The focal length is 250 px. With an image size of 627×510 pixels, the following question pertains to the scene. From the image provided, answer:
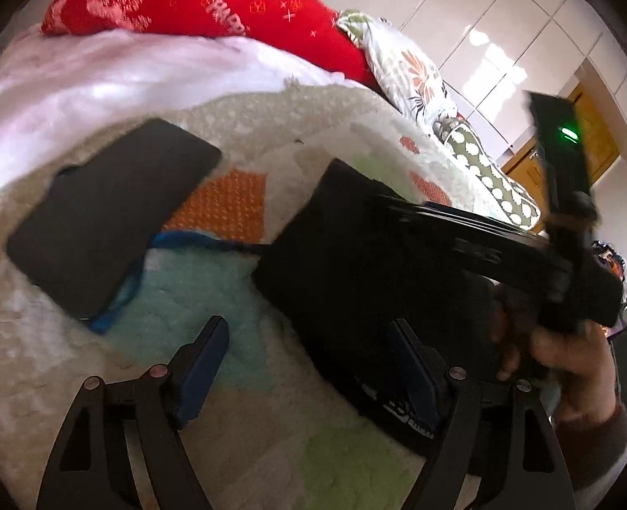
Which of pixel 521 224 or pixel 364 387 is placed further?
pixel 521 224

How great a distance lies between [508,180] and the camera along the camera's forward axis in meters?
0.639

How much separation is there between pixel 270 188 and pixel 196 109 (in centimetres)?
12.6

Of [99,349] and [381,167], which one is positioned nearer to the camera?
[99,349]

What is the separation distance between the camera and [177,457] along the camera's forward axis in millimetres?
38

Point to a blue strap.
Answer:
(117, 307)

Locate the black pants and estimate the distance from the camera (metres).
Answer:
(352, 258), 0.157 metres

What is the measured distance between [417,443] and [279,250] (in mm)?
151

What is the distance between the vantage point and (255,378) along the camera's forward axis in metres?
0.111

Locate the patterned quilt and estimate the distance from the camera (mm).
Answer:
(212, 287), 125 mm

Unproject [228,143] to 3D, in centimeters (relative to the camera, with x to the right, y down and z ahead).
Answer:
(-7.4, -9.7, 19.7)

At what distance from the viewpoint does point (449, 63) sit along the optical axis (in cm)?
137.0

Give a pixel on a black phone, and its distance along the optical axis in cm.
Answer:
[105,221], 10.5 cm

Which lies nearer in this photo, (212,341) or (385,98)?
(212,341)

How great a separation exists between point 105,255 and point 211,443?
105mm

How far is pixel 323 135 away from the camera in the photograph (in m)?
0.285

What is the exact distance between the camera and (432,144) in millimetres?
525

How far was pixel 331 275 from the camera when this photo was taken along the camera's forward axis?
14.6 centimetres

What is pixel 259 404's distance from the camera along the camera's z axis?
10.4cm

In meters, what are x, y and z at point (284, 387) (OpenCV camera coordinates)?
(-0.014, 0.067, 0.115)

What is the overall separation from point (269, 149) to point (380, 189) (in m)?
0.107
